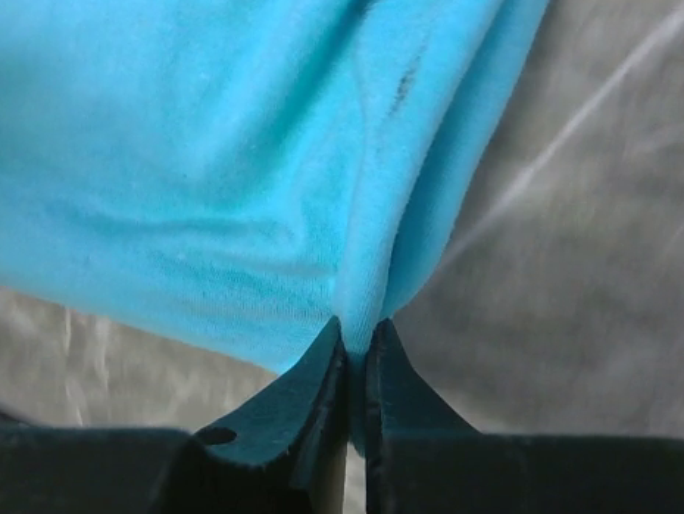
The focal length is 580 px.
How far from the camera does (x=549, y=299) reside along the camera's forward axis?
13.8 centimetres

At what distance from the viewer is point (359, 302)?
0.13 meters

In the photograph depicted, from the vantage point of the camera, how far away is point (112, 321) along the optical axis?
0.19 m

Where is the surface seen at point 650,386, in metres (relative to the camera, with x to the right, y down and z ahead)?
(0.077, 0.032, 0.139)

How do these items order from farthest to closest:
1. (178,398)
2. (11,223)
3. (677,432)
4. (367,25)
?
(178,398) > (11,223) > (677,432) > (367,25)

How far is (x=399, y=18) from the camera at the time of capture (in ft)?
0.38

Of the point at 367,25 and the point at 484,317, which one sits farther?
the point at 484,317

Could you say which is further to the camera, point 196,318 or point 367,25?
point 196,318

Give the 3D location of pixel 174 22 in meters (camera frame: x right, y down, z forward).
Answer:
(-0.038, -0.053, 0.133)

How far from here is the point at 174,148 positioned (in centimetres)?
14.5

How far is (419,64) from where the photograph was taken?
0.12 meters

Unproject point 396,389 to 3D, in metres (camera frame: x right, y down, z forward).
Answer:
(0.009, 0.022, 0.095)

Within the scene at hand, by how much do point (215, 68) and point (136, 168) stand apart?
0.04 m

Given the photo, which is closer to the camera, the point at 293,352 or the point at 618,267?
the point at 618,267

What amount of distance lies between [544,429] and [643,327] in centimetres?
4.0

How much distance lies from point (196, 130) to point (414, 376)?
8.0cm

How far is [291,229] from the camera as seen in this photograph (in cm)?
14.2

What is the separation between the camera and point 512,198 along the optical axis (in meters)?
0.13

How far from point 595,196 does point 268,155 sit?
0.07m

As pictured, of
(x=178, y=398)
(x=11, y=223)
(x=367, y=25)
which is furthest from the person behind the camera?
(x=178, y=398)

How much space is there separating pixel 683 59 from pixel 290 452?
0.10 metres

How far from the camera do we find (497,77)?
116mm

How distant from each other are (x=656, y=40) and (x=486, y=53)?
33mm
